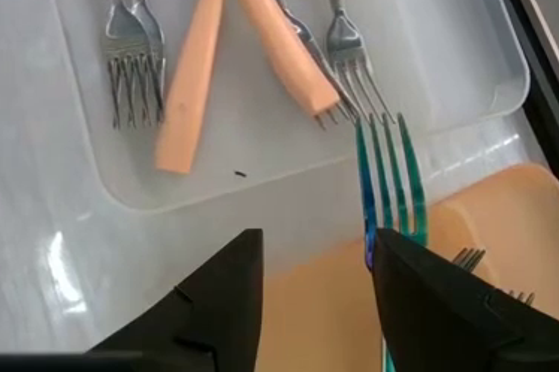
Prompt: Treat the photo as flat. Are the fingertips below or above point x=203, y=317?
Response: Above

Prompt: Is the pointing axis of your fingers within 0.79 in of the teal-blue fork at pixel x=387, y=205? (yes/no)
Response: No

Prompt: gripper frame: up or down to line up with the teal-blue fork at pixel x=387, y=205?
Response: Down

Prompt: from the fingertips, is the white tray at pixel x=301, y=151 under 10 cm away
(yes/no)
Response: No

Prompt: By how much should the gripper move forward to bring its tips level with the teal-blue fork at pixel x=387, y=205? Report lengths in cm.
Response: 8 cm

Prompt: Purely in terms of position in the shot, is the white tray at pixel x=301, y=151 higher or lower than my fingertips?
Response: Higher

